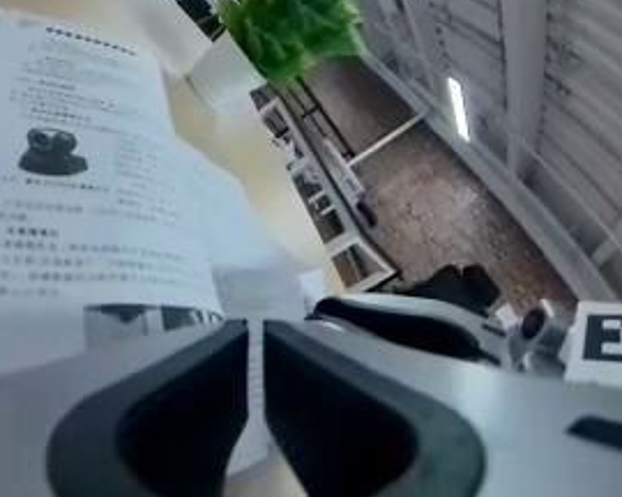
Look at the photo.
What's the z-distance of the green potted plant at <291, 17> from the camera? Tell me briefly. The estimated depth of the green potted plant at <291, 17> from the camera is 16.1 inches.
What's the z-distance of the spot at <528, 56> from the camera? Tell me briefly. The estimated depth of the spot at <528, 56> from the camera is 98.1 inches.
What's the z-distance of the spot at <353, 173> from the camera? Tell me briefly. The estimated depth of the spot at <353, 173> from the camera is 177.6 inches.
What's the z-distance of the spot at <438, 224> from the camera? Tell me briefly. The estimated depth of the spot at <438, 224> from the camera is 169.9 inches.
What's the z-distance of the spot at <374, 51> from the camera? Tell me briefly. The estimated depth of the spot at <374, 51> from the camera is 170.8 inches.
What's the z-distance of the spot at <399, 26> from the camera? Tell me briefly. The estimated depth of the spot at <399, 26> from the camera is 155.1 inches.
